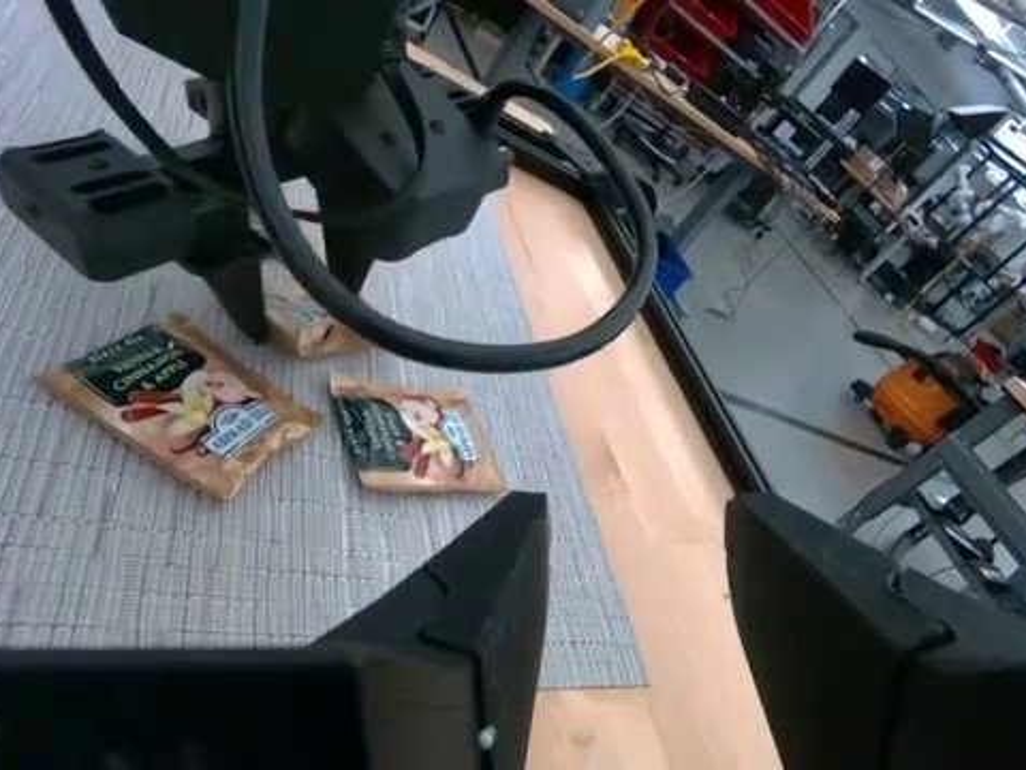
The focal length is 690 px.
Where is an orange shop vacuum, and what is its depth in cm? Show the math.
Pixel: (924, 398)
Edges: (915, 444), (919, 350)
Span in the image = √((919 - 915)² + (444 - 350)²) = 94 px
True span ≈ 51.2 cm
Depth = focal length · true span / span in the image = 690 · 51.2 / 94 = 375.8 cm
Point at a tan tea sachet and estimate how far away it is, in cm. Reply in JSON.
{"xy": [161, 386], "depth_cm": 25.6}
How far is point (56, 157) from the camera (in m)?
0.208
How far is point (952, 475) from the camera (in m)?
2.533
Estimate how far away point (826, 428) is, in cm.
330.3
